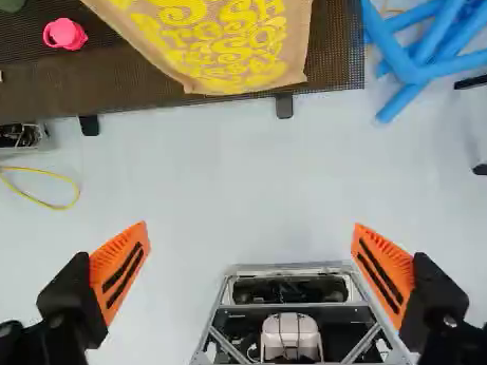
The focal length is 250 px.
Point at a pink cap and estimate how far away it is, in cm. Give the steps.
Pixel: (64, 34)
Endpoints: (65, 18), (65, 50)
Apparent size = 50 − 18 = 32 px
Physical size ≈ 5.3 cm
Distance from the camera = focal length × physical size / apparent size = 250 × 5.3 / 32 = 41.4 cm
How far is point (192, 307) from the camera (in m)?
1.216
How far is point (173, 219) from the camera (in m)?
1.180
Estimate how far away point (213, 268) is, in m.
1.186
